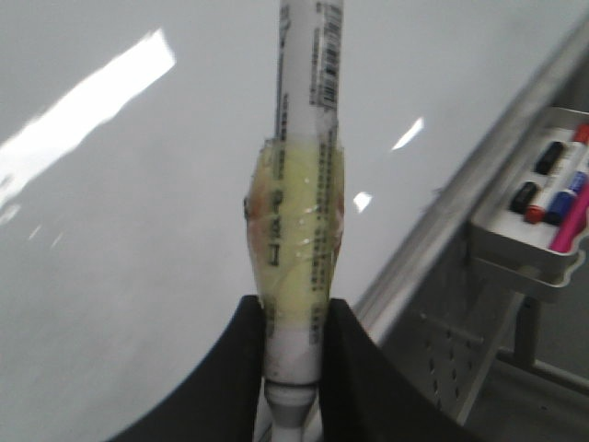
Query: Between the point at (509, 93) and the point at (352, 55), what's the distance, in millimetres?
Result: 113 millimetres
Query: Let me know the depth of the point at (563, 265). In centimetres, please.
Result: 38.5 centimetres
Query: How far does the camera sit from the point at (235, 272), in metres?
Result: 0.188 metres
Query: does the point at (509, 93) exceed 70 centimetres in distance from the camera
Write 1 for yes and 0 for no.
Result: 0
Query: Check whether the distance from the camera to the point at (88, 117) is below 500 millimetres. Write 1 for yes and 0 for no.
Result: 1
